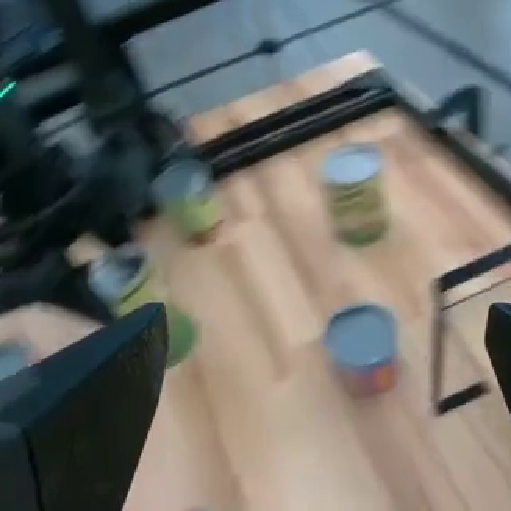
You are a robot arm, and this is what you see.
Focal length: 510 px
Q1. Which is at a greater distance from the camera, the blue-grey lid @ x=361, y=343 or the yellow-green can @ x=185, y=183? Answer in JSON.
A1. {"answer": "yellow-green can"}

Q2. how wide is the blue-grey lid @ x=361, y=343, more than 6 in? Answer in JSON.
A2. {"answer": false}

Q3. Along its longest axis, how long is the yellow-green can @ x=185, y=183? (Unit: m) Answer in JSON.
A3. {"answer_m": 0.10}

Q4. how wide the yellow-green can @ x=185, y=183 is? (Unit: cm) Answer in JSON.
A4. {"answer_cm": 6}

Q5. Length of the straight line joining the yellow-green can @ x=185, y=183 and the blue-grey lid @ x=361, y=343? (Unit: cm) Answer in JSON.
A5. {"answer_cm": 29}

